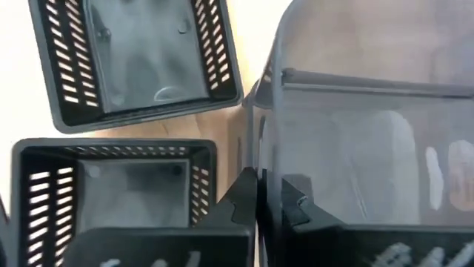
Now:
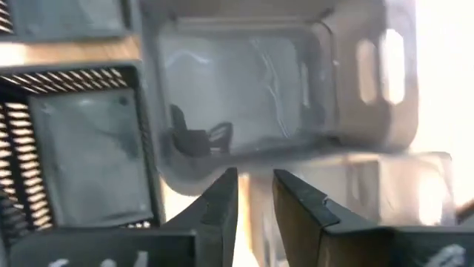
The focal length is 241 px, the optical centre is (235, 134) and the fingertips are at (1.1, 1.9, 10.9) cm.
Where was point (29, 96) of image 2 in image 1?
[79, 159]
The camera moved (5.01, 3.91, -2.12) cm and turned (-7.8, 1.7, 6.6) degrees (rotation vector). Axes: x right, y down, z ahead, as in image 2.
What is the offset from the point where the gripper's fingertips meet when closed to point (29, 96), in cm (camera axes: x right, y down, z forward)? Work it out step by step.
In image 1: (79, 159)
Lens distortion: small
Corrected for the turn = (79, 159) rotated by (7.8, -1.7, -6.6) degrees = (72, 145)
Parallax in y = 145 - 96 = 49 px
Pixels from centre = 145 - 134 = 11 px
Depth = (focal length * move down - pixels from centre * move ahead) / parallax = (241 * 3.91 - 11 * (-2.12)) / 49 = (942.31 - (-23.32)) / 49 = 965.63 / 49 = 19.7 cm
Right of the camera ~ -17.1 cm
Down from the camera ~ -3.1 cm
Offset = (right, down, depth) - fingertips = (-17.1, -3.1, 19.7) - (1.1, 1.9, 10.9) = (-18.2, -5.0, 8.8) cm
If I closed now, would that point be between the fingertips? no
